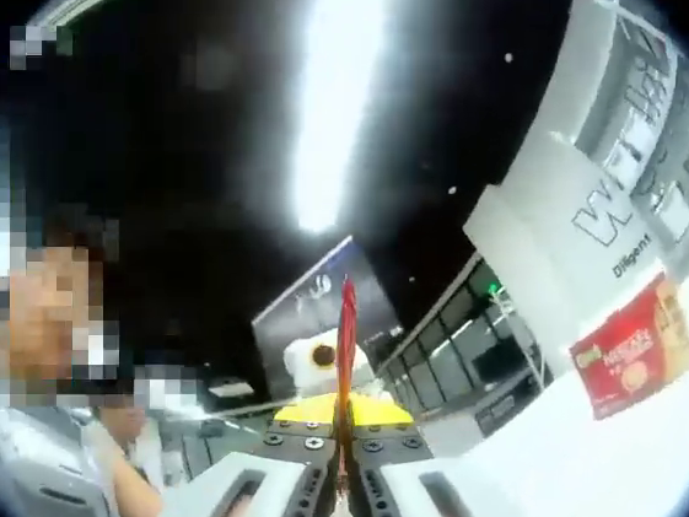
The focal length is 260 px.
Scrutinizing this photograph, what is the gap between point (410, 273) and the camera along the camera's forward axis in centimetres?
329.7

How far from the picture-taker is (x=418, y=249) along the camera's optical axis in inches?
118.18

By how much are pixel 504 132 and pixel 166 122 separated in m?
2.934

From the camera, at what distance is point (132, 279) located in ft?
6.428

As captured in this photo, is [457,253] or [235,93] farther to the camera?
[457,253]

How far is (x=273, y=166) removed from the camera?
1.826 meters

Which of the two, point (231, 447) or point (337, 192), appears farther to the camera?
point (231, 447)

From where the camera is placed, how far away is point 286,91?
1.438 m

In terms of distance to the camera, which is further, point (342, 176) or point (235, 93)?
point (342, 176)

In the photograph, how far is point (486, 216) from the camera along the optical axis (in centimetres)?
259.8

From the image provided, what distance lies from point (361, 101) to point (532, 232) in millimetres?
2024

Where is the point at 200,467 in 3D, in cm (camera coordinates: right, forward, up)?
(-241.3, 275.7, -344.8)

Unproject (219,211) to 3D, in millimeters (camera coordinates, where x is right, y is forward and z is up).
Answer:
(-1021, 1927, 391)

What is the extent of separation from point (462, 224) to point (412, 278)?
995mm

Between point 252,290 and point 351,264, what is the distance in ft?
7.002

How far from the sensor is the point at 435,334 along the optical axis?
14.314 ft

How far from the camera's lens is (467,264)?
11.628 feet

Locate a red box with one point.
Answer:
(630,350)

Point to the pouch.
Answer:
(346, 329)
